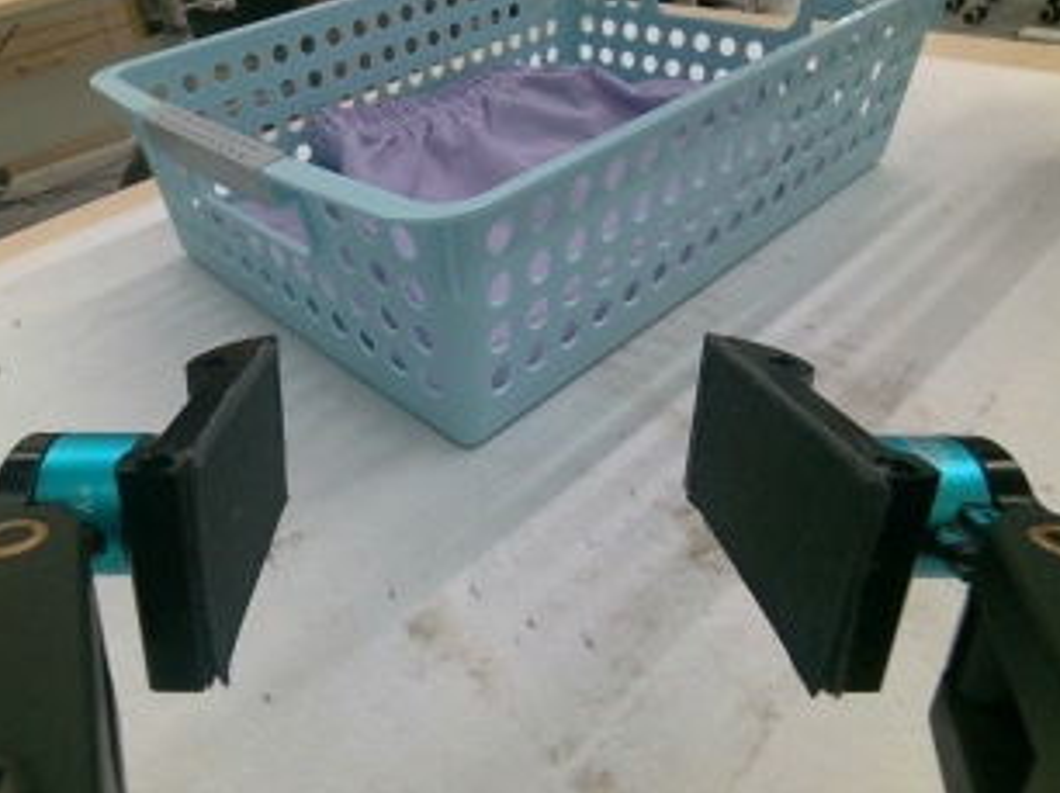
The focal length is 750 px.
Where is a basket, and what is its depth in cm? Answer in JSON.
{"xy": [590, 296], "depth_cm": 22.9}
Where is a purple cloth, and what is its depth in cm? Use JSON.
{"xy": [504, 126], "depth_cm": 35.7}
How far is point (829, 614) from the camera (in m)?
0.079
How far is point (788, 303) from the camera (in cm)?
27.5
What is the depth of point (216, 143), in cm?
22.3
